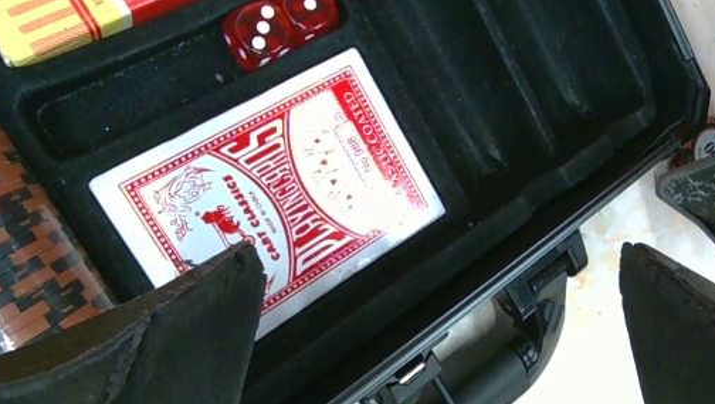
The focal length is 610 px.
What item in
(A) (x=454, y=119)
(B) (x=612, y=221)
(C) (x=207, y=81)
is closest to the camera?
(C) (x=207, y=81)

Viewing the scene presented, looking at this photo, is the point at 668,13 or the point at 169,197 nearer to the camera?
the point at 169,197

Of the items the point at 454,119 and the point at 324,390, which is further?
the point at 454,119

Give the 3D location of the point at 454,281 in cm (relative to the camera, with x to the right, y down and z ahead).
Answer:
(3.2, 2.6, 19.9)

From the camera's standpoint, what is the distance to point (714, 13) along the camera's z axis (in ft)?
0.967

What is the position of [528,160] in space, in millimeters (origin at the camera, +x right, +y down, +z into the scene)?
(66, -16, 228)

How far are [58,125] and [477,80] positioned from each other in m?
0.141

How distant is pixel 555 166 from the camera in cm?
21.5

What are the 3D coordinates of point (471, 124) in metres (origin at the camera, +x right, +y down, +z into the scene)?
(0.045, -0.030, 0.234)

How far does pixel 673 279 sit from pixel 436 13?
0.495ft

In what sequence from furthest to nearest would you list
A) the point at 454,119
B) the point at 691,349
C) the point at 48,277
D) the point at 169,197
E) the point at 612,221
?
1. the point at 612,221
2. the point at 454,119
3. the point at 169,197
4. the point at 48,277
5. the point at 691,349

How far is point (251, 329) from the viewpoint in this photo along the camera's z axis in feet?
0.478

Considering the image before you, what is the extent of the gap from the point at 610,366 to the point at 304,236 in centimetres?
16.1

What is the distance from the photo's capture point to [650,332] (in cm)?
12.1

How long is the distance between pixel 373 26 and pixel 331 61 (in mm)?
31

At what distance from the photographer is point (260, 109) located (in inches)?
7.71

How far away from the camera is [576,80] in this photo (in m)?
0.247

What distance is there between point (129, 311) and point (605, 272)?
0.220 meters

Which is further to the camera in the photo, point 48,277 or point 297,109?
point 297,109

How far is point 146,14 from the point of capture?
0.191 meters

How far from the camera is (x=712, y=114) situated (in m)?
0.292

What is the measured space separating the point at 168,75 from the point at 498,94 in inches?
4.61

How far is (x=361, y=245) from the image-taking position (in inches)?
8.04
